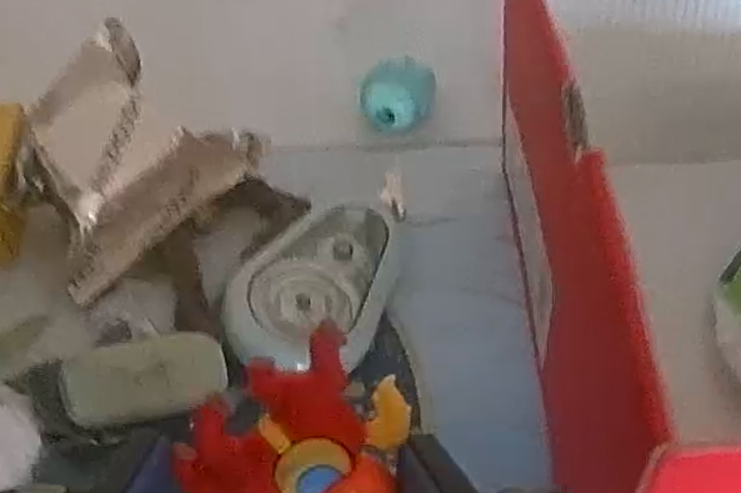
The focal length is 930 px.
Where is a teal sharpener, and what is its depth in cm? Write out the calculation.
Position in the image: (397, 95)
Edge pixels: (358, 96), (435, 96)
Size in the image = 435 - 358 = 77 px
True size ≈ 3.3 cm
Depth = focal length * true size / size in the image = 930 * 3.3 / 77 = 39.9 cm
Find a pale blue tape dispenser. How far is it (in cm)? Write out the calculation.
Position in the image: (310, 280)
Edge pixels: (233, 274), (396, 280)
Size in the image = sqrt((396 - 233)^2 + (280 - 274)^2) = 163 px
True size ≈ 5.7 cm
Depth = focal length * true size / size in the image = 930 * 5.7 / 163 = 32.5 cm
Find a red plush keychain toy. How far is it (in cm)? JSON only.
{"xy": [298, 473], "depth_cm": 13.8}
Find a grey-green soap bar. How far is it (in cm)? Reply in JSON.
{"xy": [141, 380], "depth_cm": 27.8}
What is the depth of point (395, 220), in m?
0.341
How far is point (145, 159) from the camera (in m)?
0.349
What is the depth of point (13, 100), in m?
0.453
